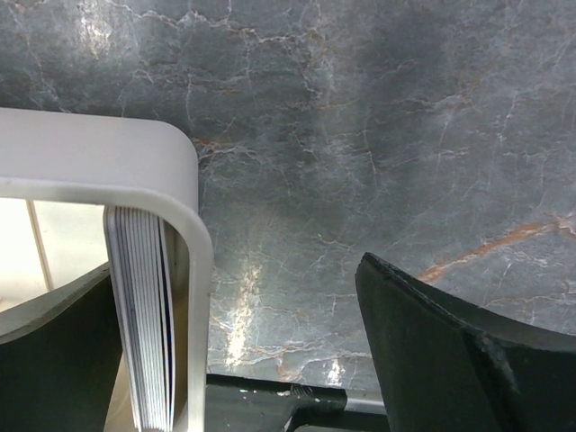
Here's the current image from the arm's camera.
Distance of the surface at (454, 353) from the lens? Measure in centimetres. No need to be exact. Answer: 8
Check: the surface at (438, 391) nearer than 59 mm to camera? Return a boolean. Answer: False
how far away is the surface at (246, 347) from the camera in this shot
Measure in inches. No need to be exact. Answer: 7
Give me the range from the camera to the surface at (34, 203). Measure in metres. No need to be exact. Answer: 0.13
